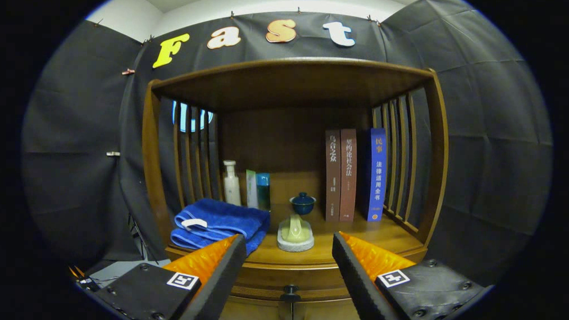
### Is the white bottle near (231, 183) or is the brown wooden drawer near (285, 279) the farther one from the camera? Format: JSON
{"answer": "white bottle"}

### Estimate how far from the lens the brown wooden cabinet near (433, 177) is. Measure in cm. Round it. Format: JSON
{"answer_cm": 25}

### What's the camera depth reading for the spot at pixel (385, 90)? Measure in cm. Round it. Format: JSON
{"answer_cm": 35}

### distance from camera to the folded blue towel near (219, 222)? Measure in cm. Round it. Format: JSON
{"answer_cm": 33}

